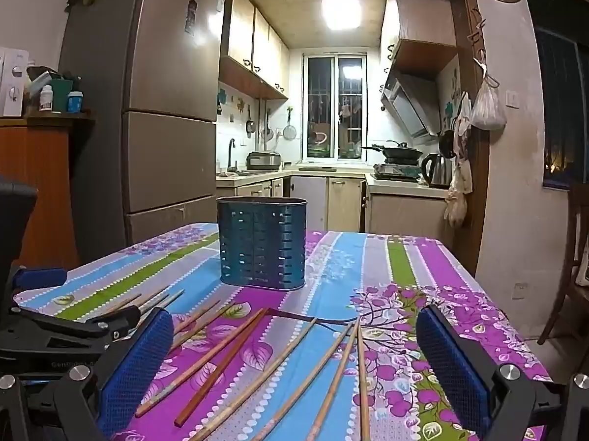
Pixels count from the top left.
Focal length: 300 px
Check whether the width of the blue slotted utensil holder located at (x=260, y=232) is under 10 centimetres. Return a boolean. False
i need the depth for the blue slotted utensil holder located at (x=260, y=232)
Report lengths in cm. 46.4 centimetres
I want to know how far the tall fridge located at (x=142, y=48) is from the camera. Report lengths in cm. 82.6 centimetres
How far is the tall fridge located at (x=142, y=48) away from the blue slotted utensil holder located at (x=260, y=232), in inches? 33.4 inches
